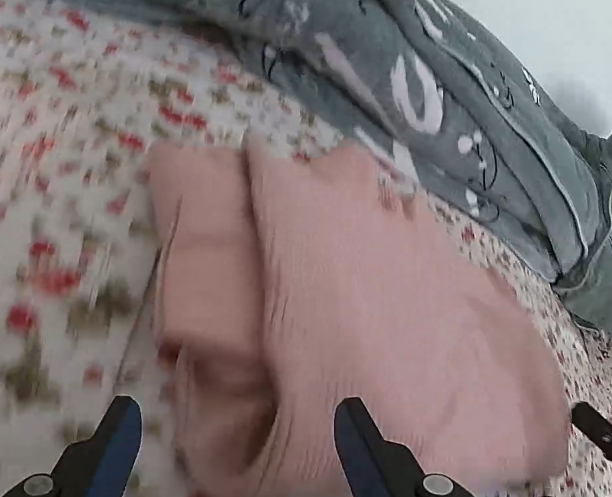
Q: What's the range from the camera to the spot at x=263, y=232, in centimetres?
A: 20.0 centimetres
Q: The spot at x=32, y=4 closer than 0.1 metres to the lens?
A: no
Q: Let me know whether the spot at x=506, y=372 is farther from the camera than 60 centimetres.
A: no
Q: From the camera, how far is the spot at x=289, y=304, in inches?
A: 7.0 inches
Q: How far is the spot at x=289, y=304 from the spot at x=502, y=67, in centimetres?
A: 66.8 centimetres
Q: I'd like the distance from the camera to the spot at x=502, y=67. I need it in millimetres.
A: 617 millimetres
